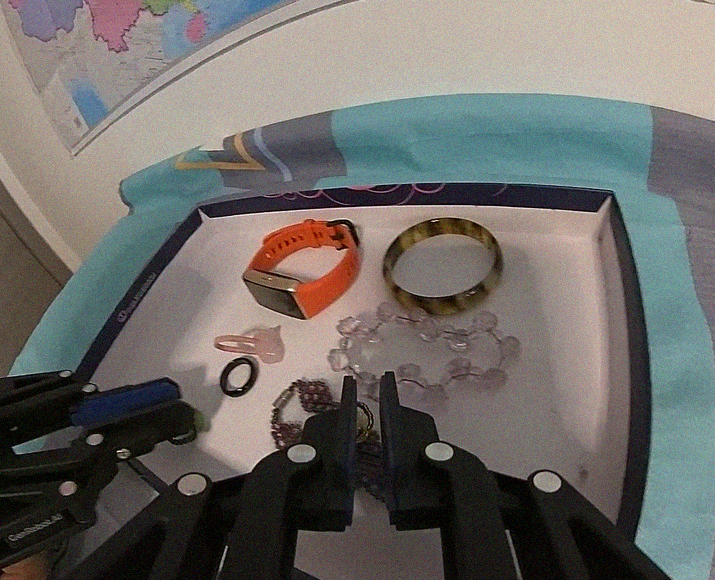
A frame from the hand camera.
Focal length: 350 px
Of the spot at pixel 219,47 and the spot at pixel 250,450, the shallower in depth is the spot at pixel 250,450.
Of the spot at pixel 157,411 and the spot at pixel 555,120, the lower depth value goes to the spot at pixel 157,411.
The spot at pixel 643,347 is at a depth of 87 mm.
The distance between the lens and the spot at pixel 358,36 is 220 mm.
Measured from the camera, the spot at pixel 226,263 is 244 mm away.
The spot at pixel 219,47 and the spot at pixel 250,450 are 339 mm apart.
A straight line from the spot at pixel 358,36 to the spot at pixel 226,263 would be 203 mm long.
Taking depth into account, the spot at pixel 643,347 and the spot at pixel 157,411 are 190 mm apart.
